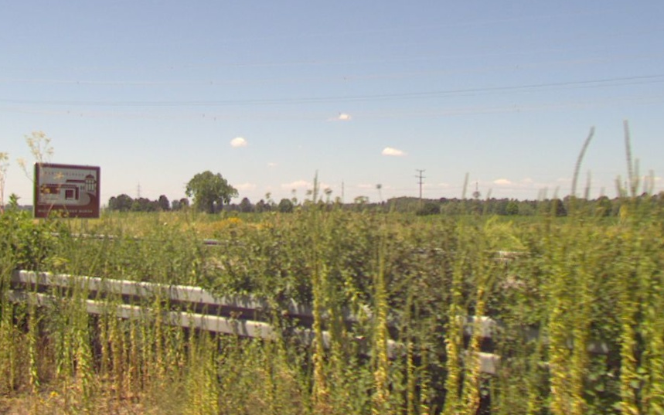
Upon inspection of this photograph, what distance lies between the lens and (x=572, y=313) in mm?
4101

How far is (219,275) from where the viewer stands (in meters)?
5.62

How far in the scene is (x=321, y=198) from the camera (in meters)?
5.20

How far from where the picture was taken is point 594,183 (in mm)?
3762

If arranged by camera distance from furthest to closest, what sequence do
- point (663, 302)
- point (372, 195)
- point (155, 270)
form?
point (155, 270), point (372, 195), point (663, 302)

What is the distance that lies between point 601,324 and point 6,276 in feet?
16.7

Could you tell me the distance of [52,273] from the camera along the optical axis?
639cm

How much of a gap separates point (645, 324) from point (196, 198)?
309 centimetres

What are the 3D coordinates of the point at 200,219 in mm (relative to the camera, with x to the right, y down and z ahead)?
(-984, 84, 5656)

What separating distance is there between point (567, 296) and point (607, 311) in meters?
0.22

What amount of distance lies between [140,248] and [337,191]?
1.97m

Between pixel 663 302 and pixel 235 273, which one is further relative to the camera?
pixel 235 273

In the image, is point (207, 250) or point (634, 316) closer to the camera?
point (634, 316)

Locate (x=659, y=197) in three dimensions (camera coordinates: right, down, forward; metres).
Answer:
(1.43, -0.05, 3.67)

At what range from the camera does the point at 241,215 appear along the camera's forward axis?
591 cm

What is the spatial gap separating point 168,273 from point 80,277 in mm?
1613

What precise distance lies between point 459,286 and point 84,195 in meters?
38.5

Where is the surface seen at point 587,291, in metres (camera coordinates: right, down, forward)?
(1.14, 0.37, 3.74)

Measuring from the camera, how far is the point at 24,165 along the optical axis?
23.4ft

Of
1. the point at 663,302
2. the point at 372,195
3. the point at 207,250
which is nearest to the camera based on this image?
the point at 663,302

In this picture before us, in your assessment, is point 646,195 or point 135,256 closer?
point 646,195

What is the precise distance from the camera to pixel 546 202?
12.4 feet

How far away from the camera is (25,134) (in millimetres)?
7171
